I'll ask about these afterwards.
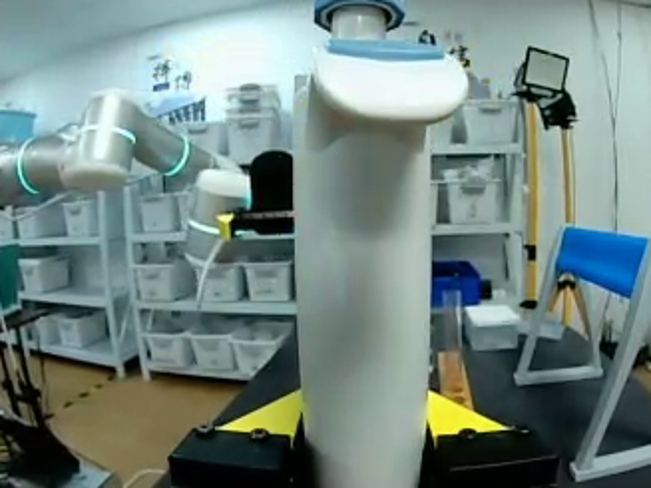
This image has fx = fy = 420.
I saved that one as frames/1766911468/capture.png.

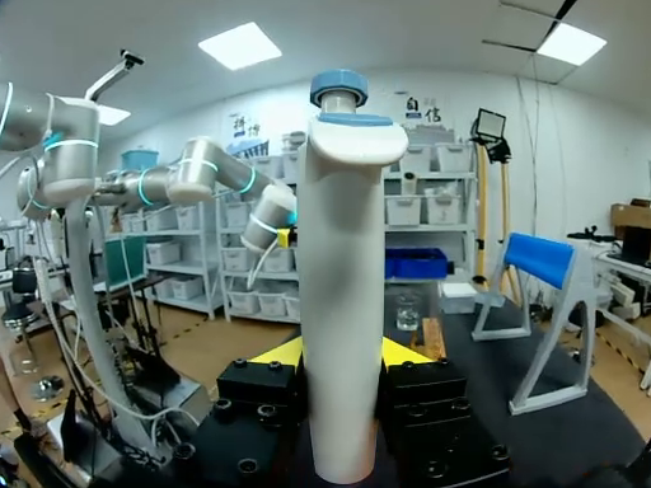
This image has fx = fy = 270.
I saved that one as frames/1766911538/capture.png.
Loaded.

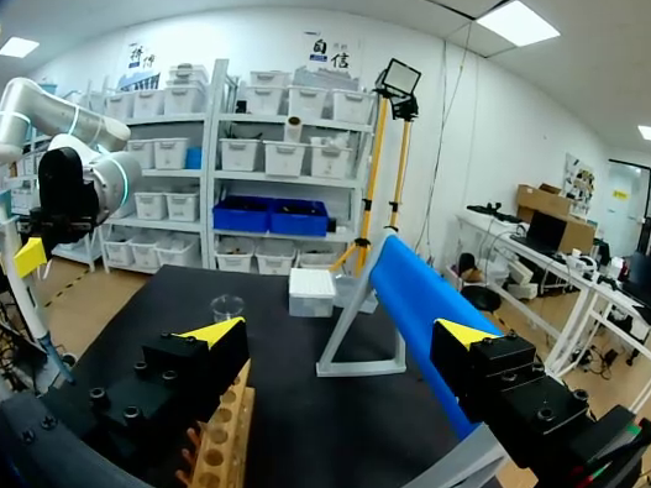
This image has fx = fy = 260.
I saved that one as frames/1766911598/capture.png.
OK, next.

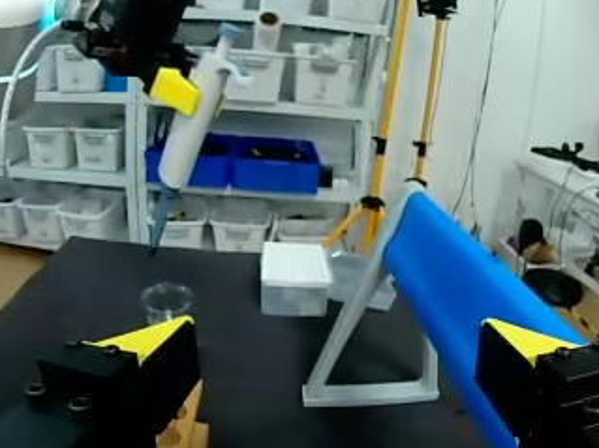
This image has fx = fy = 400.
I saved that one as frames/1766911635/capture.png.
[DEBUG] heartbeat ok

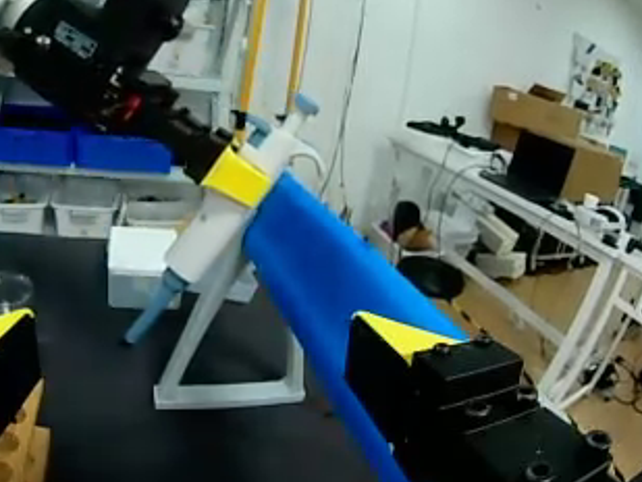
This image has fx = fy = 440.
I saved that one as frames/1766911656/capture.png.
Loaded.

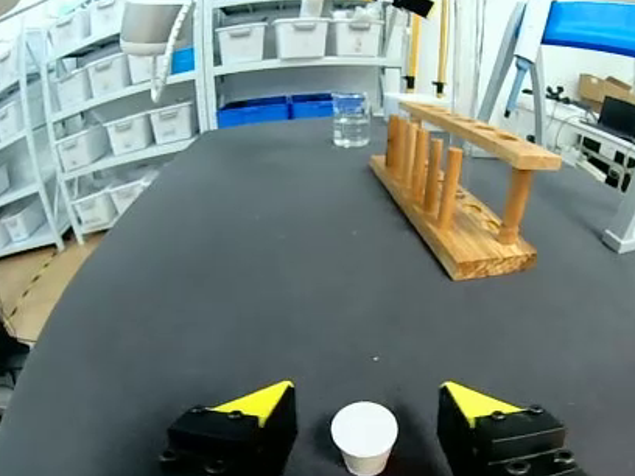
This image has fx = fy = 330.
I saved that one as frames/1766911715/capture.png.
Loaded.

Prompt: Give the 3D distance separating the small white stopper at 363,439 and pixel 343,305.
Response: around 0.10 metres

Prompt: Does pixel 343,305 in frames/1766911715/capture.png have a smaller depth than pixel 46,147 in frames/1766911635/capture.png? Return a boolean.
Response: true

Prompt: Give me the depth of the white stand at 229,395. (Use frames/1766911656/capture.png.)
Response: around 0.45 metres

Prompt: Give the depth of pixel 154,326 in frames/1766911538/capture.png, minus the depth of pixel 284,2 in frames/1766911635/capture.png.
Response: 0.72 metres

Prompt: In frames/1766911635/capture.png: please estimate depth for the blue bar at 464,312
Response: around 0.21 metres

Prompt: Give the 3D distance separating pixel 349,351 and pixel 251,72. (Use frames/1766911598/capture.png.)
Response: around 1.93 metres

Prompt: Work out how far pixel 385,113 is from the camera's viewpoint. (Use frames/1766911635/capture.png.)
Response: around 1.70 metres

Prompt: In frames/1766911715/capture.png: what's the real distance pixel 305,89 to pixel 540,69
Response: around 2.09 metres

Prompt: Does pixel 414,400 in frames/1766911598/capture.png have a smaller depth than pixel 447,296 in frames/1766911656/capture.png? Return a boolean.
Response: true

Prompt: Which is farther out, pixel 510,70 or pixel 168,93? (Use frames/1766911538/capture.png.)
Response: pixel 168,93

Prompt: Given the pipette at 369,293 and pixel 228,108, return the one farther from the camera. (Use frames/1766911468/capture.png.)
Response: pixel 228,108

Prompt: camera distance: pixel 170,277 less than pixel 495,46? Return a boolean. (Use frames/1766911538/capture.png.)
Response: false

